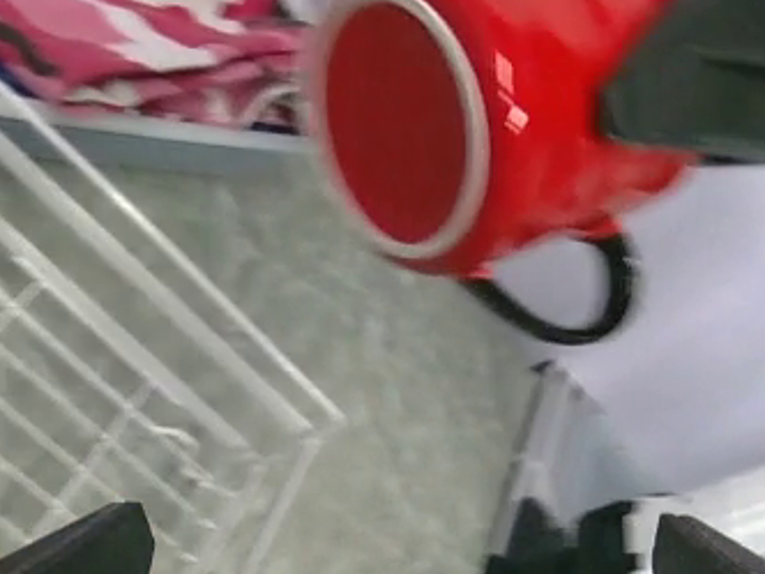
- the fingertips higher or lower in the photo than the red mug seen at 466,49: lower
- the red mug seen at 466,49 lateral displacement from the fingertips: right 0.4in
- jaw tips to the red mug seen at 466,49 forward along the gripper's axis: 4.0in
